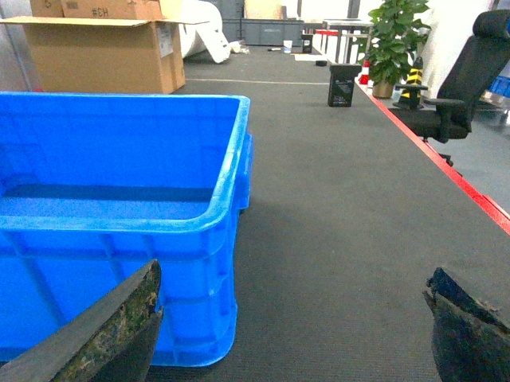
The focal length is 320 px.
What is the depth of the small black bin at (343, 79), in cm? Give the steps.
True size ≈ 13.2 cm
Edges: (342, 106), (345, 64)
Size in pixels = √((345 − 342)² + (106 − 64)²) = 42 px
Distance = focal length × true size ÷ size in pixels = 320 × 13.2 ÷ 42 = 100.6 cm
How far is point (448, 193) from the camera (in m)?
0.59
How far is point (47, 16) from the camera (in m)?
1.07
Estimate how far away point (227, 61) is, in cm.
189.3
